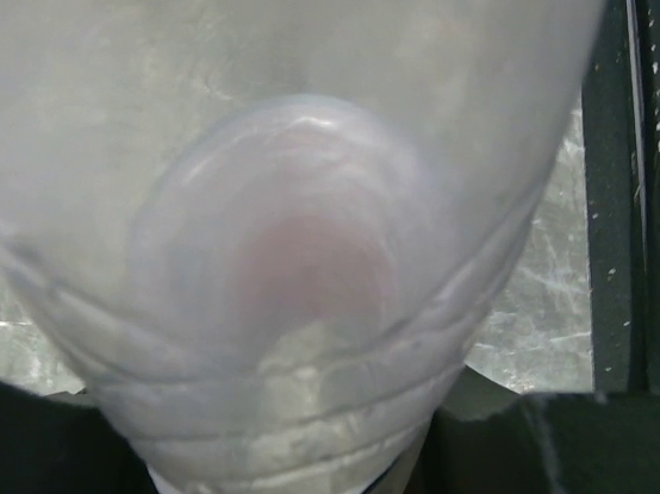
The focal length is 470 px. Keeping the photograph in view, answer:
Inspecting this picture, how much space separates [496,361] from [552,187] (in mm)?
89

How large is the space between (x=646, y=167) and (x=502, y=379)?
126mm

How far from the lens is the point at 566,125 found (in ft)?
0.793

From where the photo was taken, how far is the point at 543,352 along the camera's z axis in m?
0.213

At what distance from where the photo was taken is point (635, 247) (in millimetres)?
223

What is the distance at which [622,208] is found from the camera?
0.740 feet

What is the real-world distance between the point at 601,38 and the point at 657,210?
0.316 ft

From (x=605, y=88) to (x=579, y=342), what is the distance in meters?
0.130

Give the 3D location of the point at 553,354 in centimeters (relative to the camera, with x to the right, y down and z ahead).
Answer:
(10.3, 5.0, 21.3)

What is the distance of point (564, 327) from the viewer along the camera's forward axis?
0.702 feet

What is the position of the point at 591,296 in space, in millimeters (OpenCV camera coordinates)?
(127, 24, 222)

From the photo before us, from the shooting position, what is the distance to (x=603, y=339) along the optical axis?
0.218 metres

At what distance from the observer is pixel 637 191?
0.737 feet

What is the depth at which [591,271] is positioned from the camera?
0.734ft

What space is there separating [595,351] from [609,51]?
0.154m

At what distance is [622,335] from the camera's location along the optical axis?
0.218 m

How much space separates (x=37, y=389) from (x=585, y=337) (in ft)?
0.919

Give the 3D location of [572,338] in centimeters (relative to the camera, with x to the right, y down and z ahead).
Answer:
(11.2, 4.2, 21.2)
